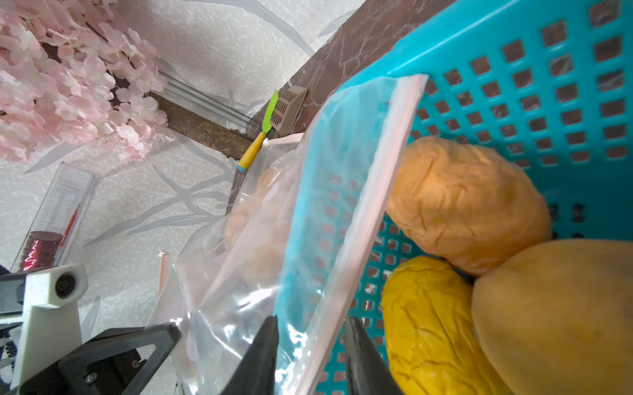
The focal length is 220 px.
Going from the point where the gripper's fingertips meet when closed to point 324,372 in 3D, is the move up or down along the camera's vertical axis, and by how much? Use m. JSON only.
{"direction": "down", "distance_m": 0.052}

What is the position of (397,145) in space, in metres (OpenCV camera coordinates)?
(0.040, -0.023, 0.099)

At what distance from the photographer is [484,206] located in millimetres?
106

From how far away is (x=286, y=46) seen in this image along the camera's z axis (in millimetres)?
493

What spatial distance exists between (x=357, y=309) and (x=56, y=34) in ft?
1.801

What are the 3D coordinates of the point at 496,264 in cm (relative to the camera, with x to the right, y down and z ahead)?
(9.5, 3.1, 11.2)

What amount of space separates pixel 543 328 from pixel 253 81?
2.247 ft

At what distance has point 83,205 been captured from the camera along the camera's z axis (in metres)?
0.497

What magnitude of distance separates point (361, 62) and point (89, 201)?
715 millimetres

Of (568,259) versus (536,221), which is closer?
(568,259)

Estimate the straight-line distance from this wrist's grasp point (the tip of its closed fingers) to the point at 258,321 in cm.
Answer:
7.3

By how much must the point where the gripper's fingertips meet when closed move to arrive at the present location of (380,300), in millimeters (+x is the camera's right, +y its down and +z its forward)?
(50, 17, 64)

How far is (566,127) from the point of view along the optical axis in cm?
10.1

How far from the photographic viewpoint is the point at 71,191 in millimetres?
480

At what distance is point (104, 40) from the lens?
0.389 m

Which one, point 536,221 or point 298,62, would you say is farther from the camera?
point 298,62

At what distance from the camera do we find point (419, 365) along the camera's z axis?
114 mm

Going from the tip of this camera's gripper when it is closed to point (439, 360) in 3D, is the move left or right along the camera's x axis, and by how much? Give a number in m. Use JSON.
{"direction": "right", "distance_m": 0.063}

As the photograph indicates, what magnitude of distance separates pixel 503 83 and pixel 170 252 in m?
0.788

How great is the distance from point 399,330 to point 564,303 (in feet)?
0.237

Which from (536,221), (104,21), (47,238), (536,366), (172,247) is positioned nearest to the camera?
(536,366)

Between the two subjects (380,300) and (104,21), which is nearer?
(380,300)

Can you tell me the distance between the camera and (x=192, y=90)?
68.3 cm

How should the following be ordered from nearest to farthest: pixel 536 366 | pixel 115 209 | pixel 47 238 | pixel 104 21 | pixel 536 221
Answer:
pixel 536 366 < pixel 536 221 < pixel 104 21 < pixel 47 238 < pixel 115 209

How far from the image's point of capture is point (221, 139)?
509 mm

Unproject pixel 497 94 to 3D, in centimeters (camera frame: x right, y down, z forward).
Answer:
(8.7, -4.5, 10.2)

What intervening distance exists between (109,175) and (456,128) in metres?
0.781
